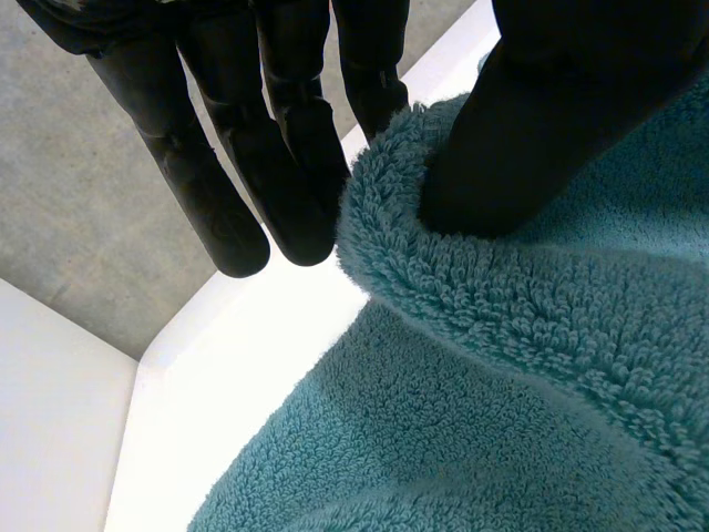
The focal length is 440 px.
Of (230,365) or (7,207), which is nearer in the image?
(230,365)

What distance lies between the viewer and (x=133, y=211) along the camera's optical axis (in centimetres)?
59.2

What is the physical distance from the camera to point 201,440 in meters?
0.39

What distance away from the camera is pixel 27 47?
0.50 meters

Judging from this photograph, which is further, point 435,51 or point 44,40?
point 435,51

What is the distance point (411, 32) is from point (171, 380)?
0.59 metres

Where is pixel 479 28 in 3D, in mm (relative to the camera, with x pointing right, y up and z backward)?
(168, 328, -586)

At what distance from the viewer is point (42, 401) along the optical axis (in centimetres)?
43.6

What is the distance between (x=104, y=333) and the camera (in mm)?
625

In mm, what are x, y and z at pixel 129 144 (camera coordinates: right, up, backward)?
(-297, 164, -566)

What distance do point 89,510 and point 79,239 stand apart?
1.155ft

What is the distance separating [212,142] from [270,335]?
31.3cm

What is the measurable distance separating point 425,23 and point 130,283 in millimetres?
582

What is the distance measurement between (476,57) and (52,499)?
63.0cm

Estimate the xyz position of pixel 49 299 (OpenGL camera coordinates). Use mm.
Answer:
(-418, -41, -588)

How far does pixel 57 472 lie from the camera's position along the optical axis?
382 millimetres

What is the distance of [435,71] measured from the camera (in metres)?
0.59

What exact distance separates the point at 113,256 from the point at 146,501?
14.13 inches

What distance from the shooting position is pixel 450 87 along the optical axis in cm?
52.7

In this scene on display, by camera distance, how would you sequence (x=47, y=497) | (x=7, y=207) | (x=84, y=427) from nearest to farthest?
(x=47, y=497) < (x=84, y=427) < (x=7, y=207)

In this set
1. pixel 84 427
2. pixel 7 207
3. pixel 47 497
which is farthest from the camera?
pixel 7 207

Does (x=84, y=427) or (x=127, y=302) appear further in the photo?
(x=127, y=302)

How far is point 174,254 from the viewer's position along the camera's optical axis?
62.7 centimetres
